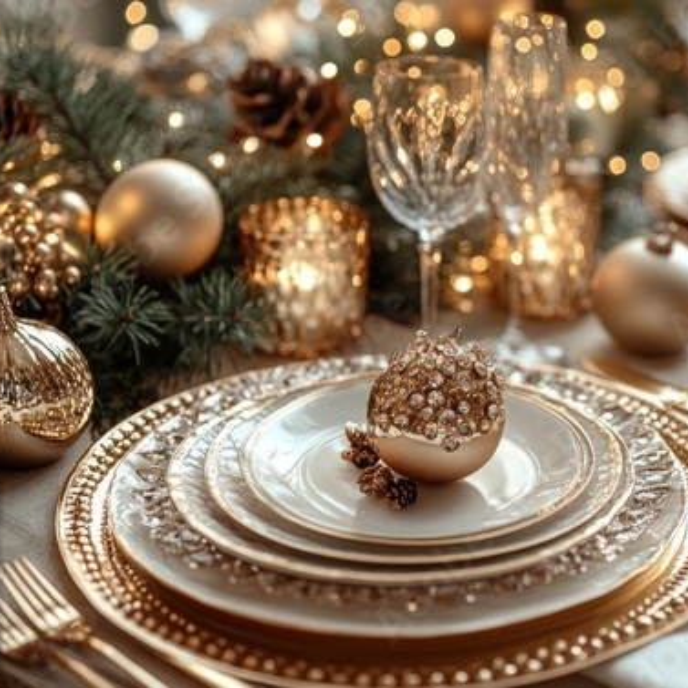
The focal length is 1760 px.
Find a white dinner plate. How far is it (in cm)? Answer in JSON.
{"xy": [418, 599], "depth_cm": 78.2}
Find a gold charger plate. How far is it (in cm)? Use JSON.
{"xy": [424, 659], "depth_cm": 76.5}
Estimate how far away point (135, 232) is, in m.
1.110
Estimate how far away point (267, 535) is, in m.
0.807
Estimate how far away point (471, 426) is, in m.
0.847
